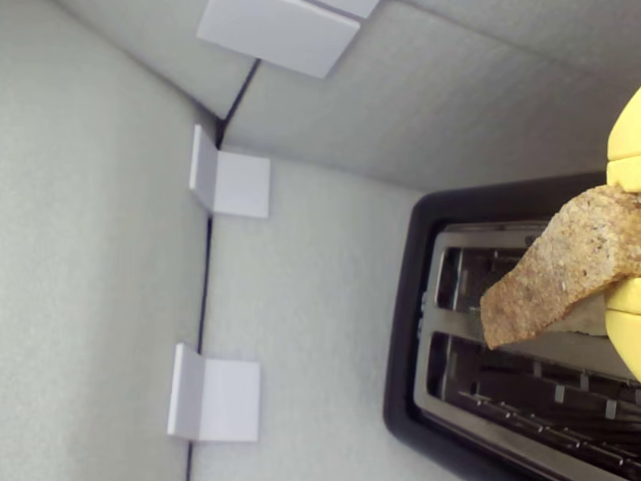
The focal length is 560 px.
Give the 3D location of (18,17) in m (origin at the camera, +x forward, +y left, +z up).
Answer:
(0.395, 0.214, 0.157)

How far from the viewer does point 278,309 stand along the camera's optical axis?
57.1cm

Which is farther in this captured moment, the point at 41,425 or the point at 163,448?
the point at 163,448

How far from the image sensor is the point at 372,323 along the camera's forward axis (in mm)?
608

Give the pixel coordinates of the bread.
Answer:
[591,259]

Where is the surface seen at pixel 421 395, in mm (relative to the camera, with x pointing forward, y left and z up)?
(487, -86, -132)

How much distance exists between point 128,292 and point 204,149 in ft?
0.611

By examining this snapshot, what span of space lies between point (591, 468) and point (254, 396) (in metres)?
0.290

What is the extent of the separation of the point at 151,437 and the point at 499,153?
46.4cm

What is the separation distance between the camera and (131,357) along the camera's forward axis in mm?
426

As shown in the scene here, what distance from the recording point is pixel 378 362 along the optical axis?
0.595 m

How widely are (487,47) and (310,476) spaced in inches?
16.18

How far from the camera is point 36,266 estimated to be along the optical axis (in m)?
0.366

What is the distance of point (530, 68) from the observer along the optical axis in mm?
519

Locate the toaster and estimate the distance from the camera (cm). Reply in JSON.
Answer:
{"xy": [417, 275], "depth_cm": 52.8}

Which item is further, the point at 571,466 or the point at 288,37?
the point at 288,37

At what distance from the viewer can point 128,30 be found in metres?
0.460

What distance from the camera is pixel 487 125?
23.46 inches
